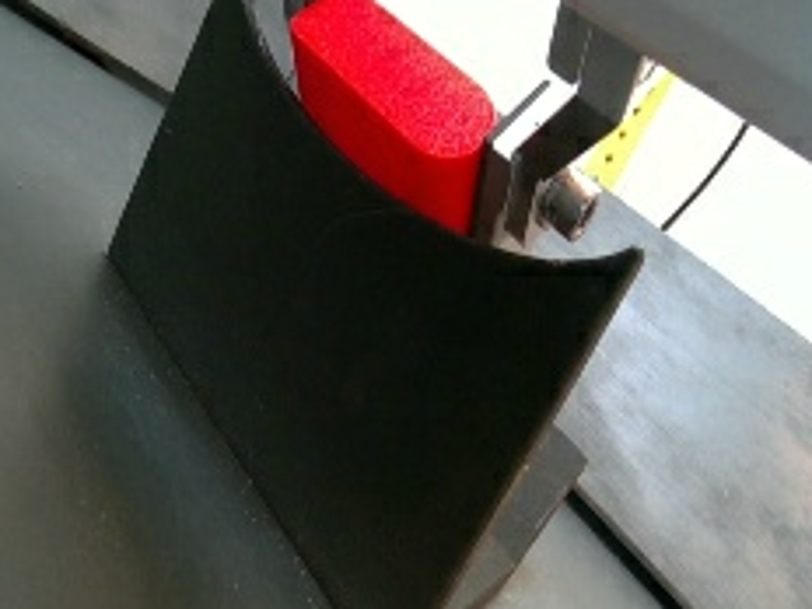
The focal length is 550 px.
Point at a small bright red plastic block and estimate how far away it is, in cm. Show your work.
Pixel: (390, 99)
Edge pixels: (290, 21), (477, 174)
Span in the image = √((477 − 290)² + (174 − 21)²) = 242 px
True span ≈ 5.1 cm
Distance from the camera = focal length × true span ÷ span in the image = 550 × 5.1 ÷ 242 = 11.6 cm
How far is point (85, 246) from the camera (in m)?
0.153
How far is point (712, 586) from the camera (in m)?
0.272
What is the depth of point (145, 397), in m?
0.120
